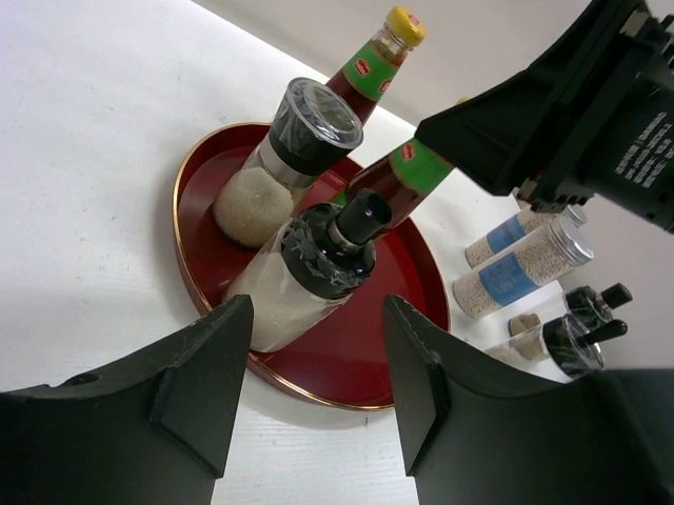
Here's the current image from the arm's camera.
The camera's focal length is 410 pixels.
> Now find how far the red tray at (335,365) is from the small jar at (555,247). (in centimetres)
approximately 26.9 centimeters
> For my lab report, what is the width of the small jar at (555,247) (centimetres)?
approximately 5.5 centimeters
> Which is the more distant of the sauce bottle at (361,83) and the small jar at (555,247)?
the small jar
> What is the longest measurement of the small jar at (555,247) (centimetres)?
approximately 15.5 centimeters
